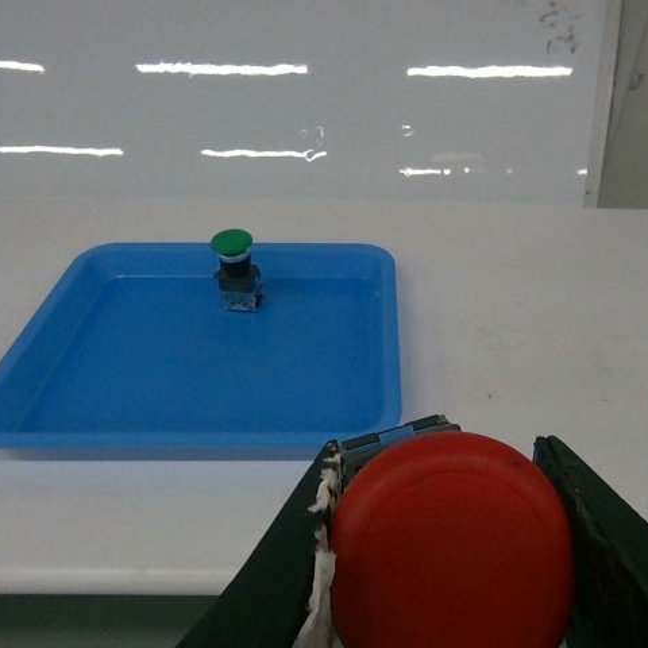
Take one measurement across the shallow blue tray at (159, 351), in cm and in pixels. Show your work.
Real size: about 31.6 cm
Endpoints: (8, 351), (398, 351)
Apparent size = 398 - 8 = 390 px
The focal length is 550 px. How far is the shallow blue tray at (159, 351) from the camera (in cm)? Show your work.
Distance = focal length * real size / apparent size = 550 * 31.6 / 390 = 44.6 cm
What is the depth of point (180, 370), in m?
0.46
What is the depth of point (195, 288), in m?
0.55
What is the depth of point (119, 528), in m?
0.37
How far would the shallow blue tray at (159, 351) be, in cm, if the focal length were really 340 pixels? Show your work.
Distance = focal length * real size / apparent size = 340 * 31.6 / 390 = 27.5 cm
